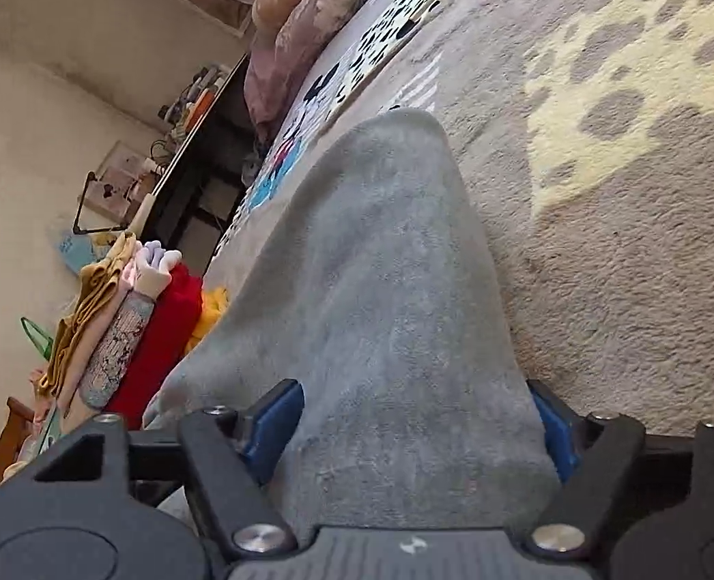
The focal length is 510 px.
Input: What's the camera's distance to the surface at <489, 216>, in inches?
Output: 8.6 inches
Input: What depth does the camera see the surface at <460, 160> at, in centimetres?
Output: 26.5 centimetres
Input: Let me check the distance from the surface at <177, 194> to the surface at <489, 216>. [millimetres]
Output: 2087 millimetres
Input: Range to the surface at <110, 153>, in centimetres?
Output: 202.0 centimetres
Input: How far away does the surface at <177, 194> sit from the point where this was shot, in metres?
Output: 2.092 metres
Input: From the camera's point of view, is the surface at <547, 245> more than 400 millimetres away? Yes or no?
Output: No
